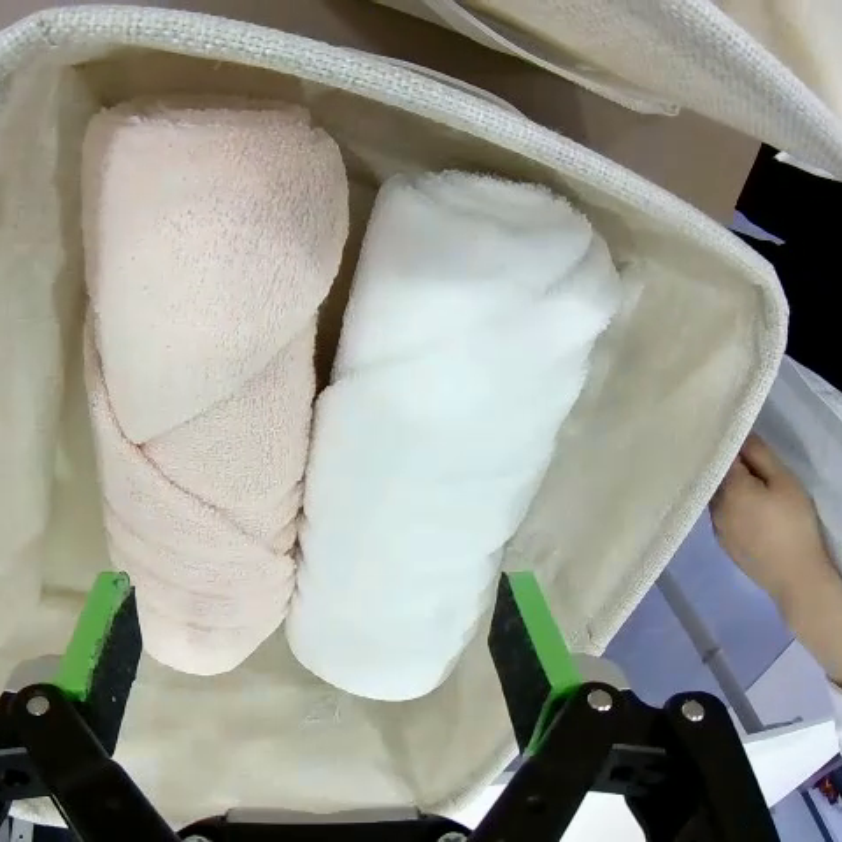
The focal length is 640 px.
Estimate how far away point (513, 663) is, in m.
0.125
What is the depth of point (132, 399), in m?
0.174
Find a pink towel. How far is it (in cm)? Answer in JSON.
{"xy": [214, 209], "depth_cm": 14.3}
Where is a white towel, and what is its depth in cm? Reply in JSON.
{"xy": [393, 530], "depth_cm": 19.2}
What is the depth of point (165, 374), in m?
0.167
